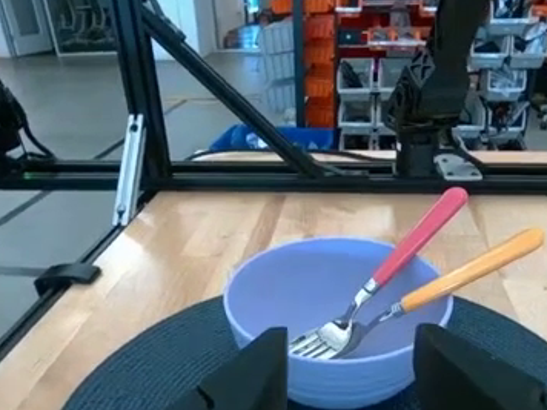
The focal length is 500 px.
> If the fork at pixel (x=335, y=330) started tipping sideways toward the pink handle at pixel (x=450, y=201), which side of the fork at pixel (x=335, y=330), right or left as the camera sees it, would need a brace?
right
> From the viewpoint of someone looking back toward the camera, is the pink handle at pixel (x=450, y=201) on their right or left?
left
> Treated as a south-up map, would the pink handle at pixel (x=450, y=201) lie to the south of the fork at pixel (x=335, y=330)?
yes
